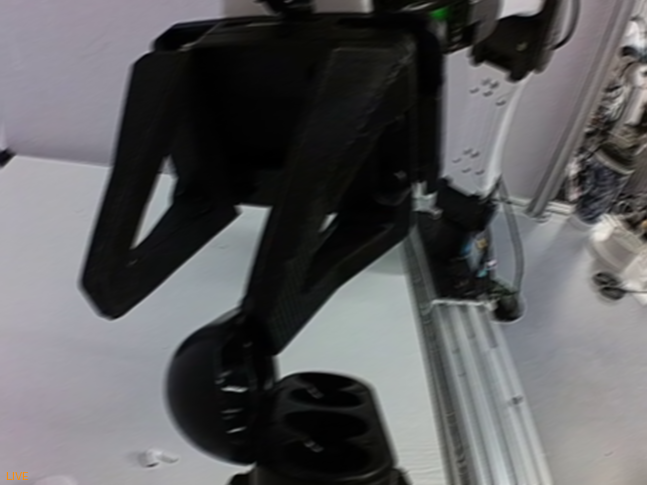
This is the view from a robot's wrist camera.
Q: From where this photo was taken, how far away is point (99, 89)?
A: 0.73 metres
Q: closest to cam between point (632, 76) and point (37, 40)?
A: point (37, 40)
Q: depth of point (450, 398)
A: 0.54 metres
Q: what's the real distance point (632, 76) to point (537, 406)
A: 2.12 metres
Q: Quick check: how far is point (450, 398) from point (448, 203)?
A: 0.27 metres
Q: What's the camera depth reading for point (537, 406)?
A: 0.54 metres
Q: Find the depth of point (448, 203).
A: 0.67 metres
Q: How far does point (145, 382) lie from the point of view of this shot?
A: 0.47 metres
